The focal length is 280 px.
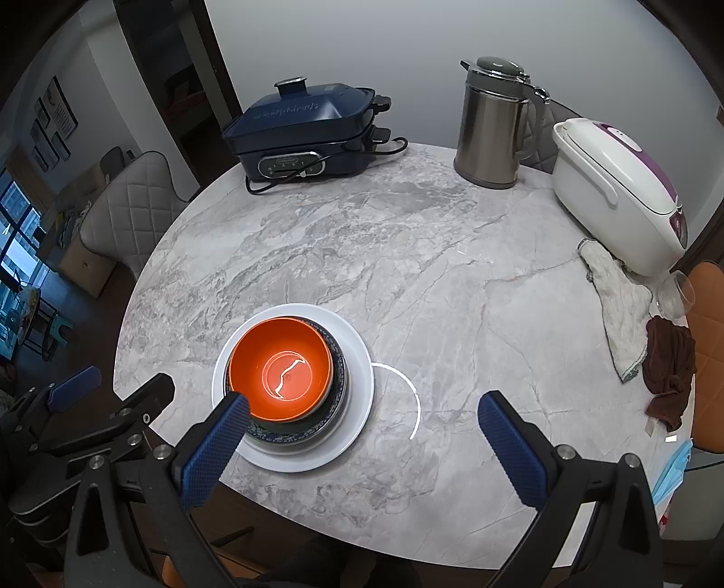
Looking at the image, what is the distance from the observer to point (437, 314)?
1.245ft

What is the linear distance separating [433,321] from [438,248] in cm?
13.3

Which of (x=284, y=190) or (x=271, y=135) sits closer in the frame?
(x=271, y=135)

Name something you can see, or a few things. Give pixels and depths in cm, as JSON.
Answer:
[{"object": "round grey marble table", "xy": [430, 281], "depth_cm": 40.6}]

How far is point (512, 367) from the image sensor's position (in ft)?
1.089

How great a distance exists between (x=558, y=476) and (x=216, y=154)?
10.466 ft

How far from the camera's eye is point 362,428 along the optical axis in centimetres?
32.0

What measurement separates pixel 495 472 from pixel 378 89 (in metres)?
1.133

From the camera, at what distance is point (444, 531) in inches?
9.71

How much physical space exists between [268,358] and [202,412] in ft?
0.534

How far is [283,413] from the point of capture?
273mm

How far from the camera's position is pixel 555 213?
45.5cm

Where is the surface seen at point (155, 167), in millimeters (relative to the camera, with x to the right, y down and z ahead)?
(-815, -577, 745)

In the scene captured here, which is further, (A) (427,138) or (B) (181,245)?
(A) (427,138)

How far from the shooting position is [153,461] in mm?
61

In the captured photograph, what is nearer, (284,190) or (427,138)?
(284,190)

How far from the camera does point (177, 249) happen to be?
519 mm

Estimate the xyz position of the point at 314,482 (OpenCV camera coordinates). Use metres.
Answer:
(-0.061, 0.206, 0.293)
